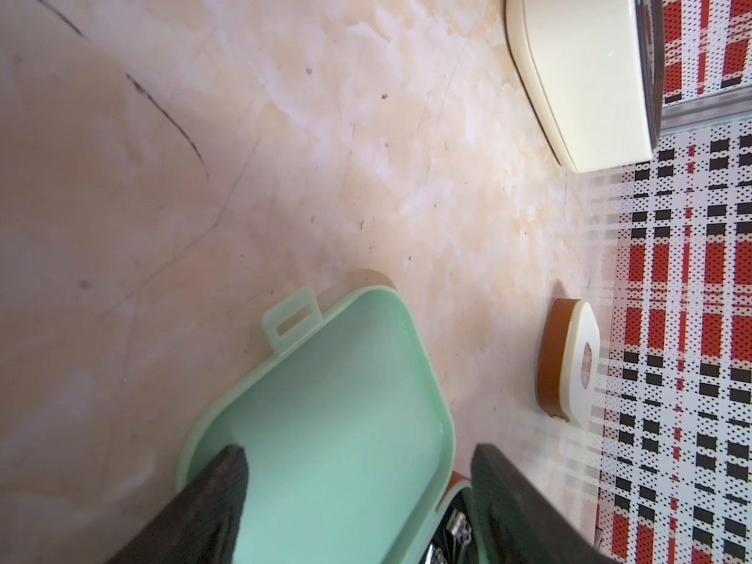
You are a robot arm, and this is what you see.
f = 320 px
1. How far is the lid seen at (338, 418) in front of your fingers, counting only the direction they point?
about 1 inch
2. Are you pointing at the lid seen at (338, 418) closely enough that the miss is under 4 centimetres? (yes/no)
yes
